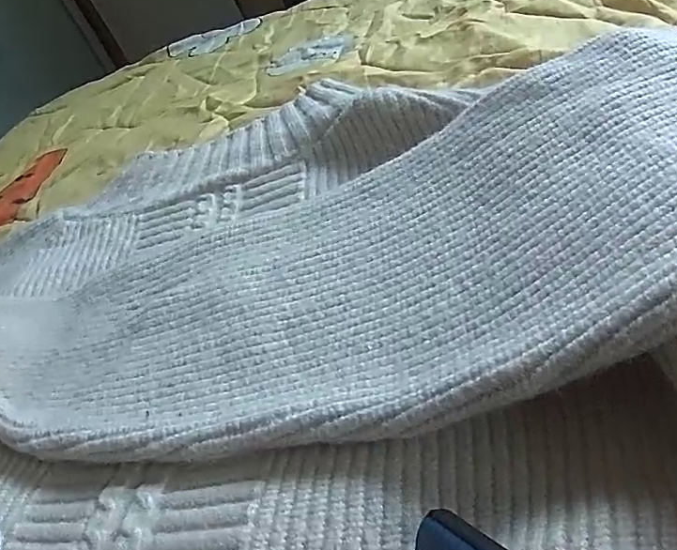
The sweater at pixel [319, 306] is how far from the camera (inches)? Roughly 8.7 in.
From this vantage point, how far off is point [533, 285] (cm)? Roughly 18.6 cm.
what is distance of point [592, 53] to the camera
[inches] 9.6 in, roughly.
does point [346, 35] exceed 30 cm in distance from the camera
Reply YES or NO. YES
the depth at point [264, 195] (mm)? It's 323 mm away.
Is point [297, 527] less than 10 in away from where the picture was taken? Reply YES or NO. YES
